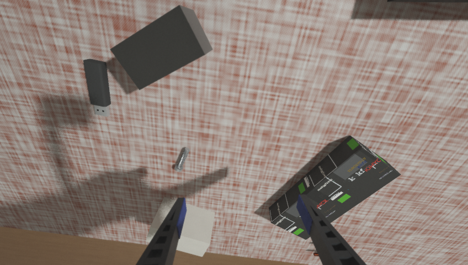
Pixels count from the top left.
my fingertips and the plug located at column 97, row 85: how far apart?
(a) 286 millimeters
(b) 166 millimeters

(b)

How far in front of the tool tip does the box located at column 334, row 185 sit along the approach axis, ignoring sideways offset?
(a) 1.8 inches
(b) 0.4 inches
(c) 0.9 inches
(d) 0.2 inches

(a)

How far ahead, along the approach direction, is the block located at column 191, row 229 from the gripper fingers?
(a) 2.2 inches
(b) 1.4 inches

(a)

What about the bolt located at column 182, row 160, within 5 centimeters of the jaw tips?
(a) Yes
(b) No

(b)

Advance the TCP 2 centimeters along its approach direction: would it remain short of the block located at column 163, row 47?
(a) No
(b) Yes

(b)

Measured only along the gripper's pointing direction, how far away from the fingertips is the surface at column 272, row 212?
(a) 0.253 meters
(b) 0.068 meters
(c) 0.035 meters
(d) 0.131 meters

(b)

